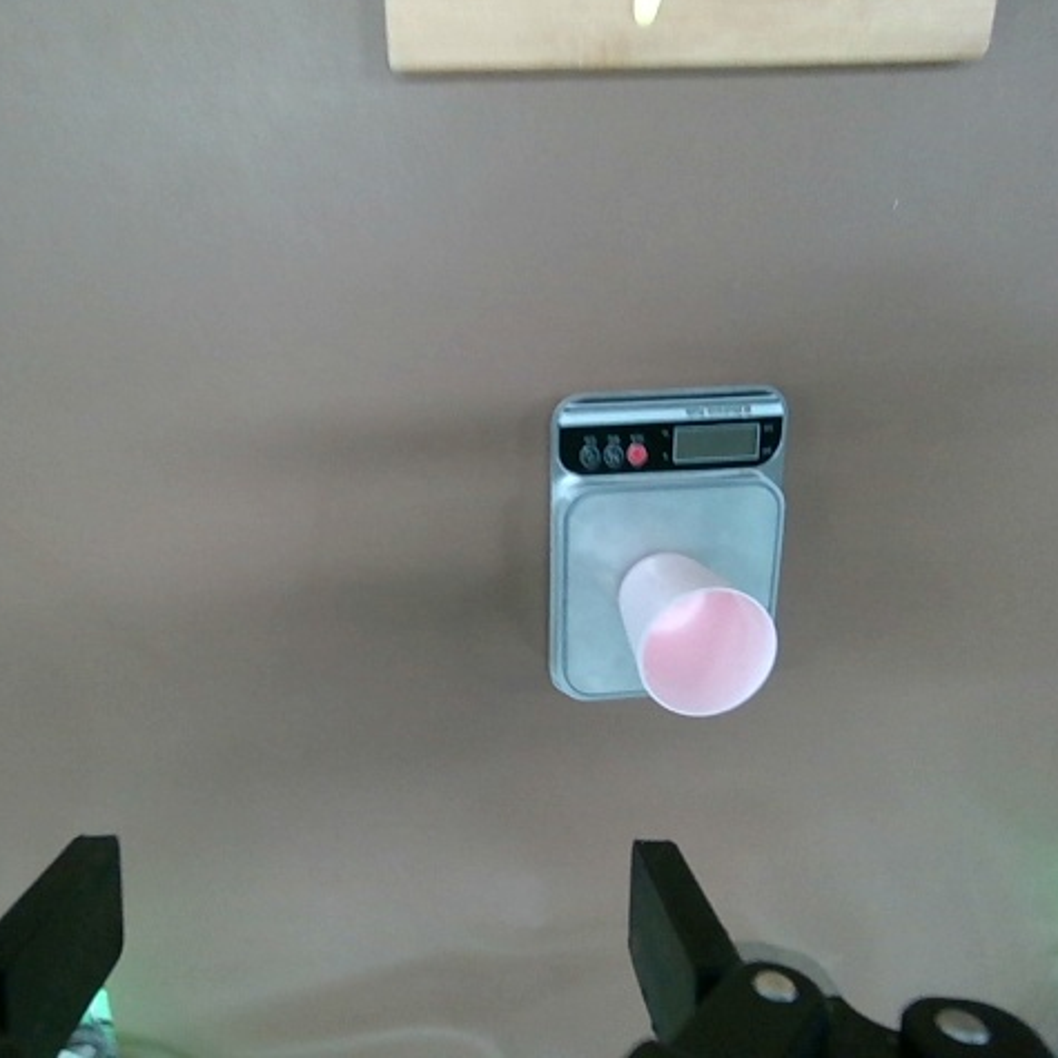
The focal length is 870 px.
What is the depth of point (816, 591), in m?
0.59
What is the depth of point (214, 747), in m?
0.59
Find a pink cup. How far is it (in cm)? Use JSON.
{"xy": [702, 635], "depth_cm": 45.9}
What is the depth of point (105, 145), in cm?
46.7
